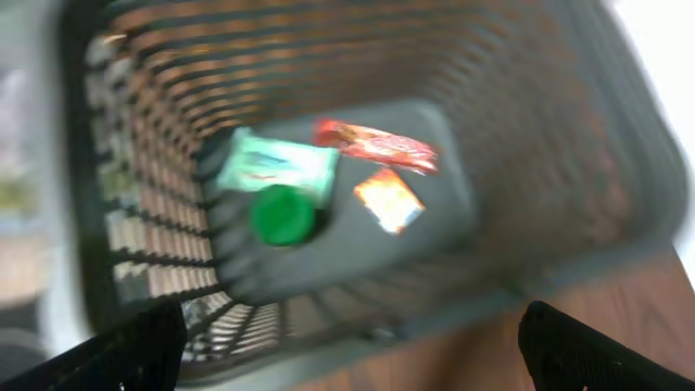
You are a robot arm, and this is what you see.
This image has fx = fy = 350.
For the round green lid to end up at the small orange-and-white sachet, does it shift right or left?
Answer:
right
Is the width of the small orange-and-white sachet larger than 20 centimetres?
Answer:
no
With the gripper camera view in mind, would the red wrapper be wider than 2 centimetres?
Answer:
yes
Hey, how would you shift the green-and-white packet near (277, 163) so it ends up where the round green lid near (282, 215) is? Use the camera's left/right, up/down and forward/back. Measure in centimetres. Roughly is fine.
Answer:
2 to the right, 6 down, 7 back
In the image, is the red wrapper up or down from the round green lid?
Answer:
up
